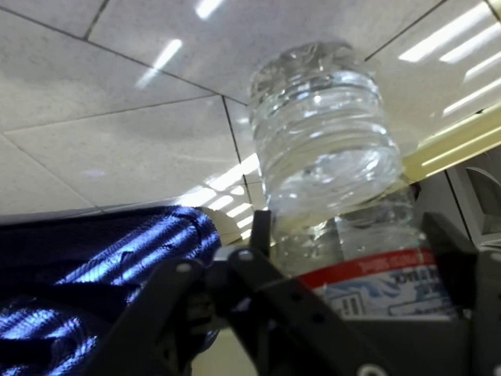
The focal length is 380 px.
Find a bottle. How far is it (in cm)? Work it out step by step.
Pixel: (340, 201)
Opposite edges: (272, 212), (402, 169)
Apparent size = √((402 - 272)² + (212 - 169)²) = 137 px
Real size ≈ 5.7 cm
Depth = focal length · real size / apparent size = 380 · 5.7 / 137 = 15.8 cm
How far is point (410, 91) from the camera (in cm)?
21.4
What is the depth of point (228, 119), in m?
0.210
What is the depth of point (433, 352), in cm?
8.5
